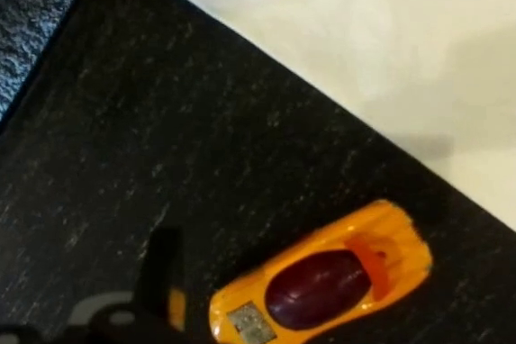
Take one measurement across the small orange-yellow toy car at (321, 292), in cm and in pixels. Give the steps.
Real size: about 2.7 cm
Opposite edges: (297, 245), (337, 324)
Size in the image = sqrt((337 - 297)^2 + (324 - 245)^2) = 89 px
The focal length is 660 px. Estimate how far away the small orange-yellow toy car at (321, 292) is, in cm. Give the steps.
Distance from the camera = focal length * real size / size in the image = 660 * 2.7 / 89 = 20.0 cm
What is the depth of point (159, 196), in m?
0.21
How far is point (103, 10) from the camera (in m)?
0.20
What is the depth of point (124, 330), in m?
0.11
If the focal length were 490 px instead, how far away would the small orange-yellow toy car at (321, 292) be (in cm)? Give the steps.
Distance from the camera = focal length * real size / size in the image = 490 * 2.7 / 89 = 14.9 cm
